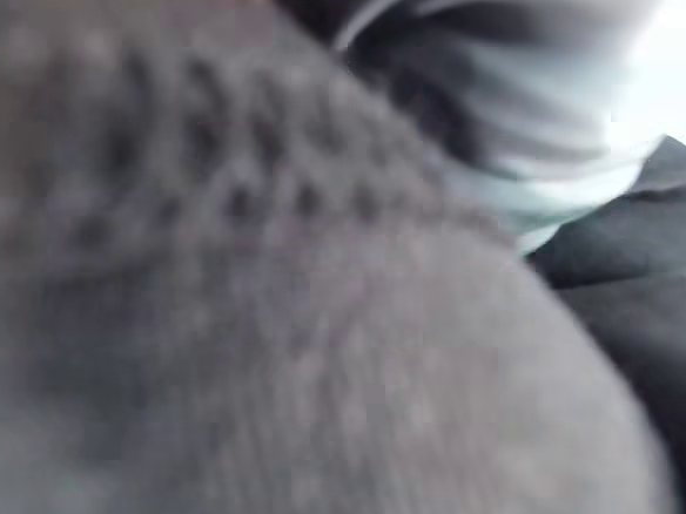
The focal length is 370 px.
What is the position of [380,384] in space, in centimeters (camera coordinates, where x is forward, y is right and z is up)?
(8.0, 0.8, -2.8)

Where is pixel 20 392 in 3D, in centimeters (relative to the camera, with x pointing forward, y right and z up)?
(7.6, -6.5, -2.8)

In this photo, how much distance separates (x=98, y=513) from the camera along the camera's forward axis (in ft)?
0.235

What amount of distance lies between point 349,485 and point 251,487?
0.019 m

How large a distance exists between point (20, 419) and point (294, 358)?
2.19 inches

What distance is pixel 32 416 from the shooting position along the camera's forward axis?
75 millimetres

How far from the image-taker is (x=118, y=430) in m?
0.075

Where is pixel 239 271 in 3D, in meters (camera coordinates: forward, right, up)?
(0.084, -0.023, -0.003)

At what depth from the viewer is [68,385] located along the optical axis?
7.6 cm

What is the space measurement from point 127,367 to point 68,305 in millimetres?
18

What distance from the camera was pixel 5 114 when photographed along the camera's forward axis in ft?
0.268

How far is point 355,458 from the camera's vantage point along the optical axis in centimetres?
7.5

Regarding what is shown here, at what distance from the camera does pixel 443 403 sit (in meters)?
0.081

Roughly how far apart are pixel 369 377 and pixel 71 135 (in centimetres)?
8.3

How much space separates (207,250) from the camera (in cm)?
8.4

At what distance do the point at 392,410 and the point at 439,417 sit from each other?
0.011 m

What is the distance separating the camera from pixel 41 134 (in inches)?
3.23
